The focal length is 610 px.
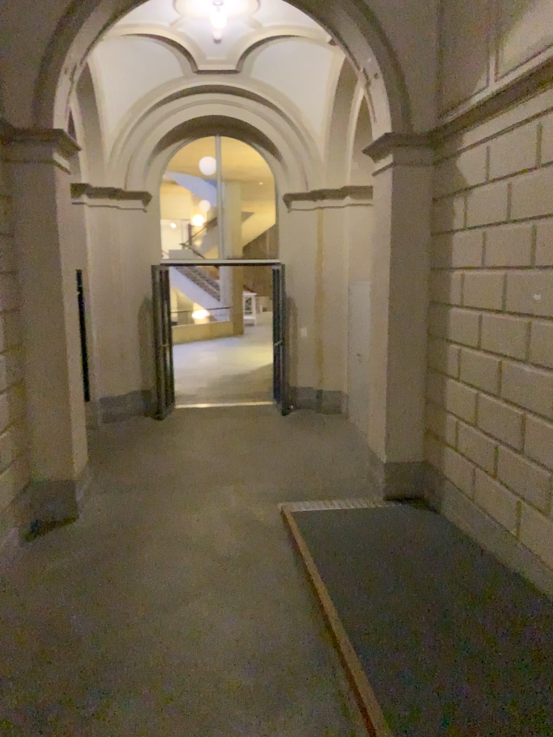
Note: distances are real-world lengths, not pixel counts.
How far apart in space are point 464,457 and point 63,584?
295 cm

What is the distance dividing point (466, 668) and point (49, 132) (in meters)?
4.46

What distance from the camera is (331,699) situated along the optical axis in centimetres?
294

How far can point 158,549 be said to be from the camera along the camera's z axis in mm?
4504

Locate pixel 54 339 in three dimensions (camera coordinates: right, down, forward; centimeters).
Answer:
(-176, -17, 491)

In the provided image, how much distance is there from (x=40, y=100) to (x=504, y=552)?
4561mm

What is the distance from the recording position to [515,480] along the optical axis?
3.78 m

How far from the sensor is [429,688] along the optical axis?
8.65ft

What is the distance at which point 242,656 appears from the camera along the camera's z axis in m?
3.28

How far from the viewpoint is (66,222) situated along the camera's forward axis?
4.95m

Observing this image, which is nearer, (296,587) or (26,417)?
(296,587)

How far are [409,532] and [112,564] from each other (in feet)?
7.13

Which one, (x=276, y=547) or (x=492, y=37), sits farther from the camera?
(x=276, y=547)

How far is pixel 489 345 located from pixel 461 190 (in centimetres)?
126

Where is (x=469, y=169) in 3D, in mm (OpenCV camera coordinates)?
(1385, -1360, 4383)

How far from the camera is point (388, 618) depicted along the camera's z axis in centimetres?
325

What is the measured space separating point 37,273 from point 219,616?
2.91 m

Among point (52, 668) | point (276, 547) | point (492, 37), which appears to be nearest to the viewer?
point (52, 668)

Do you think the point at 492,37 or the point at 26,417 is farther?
the point at 26,417

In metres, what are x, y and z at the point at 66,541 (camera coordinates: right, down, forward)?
(-1.56, 1.35, 4.60)

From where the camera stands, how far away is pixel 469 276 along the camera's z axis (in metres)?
4.42

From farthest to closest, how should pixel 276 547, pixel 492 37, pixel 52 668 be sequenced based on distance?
pixel 276 547 → pixel 492 37 → pixel 52 668

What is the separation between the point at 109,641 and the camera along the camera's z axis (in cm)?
341
